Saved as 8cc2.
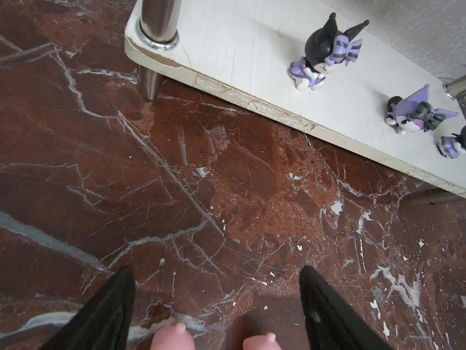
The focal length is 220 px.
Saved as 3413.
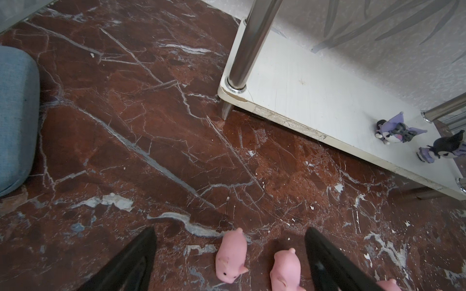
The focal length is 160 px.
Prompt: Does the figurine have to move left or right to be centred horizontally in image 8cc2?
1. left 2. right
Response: 1

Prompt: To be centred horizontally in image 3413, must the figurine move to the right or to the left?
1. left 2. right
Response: 1

